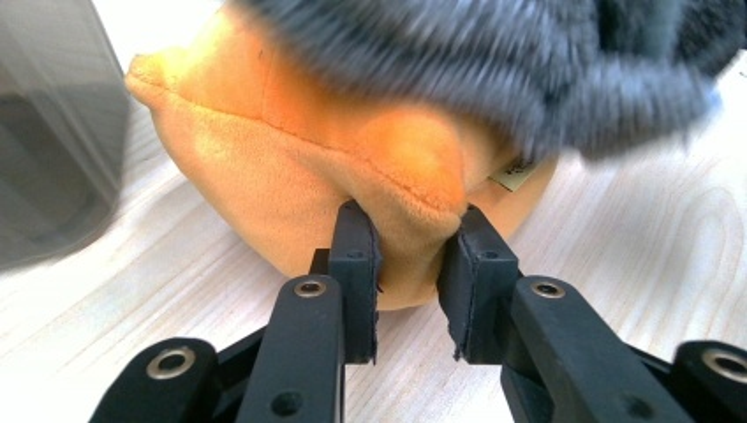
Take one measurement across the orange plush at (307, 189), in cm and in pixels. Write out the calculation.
Physical size: about 5.8 cm
Endpoints: (273, 263), (353, 95)
Size in the image = sqrt((353 - 273)^2 + (263 - 95)^2) = 186 px
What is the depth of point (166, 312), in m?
0.147
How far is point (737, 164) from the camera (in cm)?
21.1
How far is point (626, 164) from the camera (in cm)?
20.8
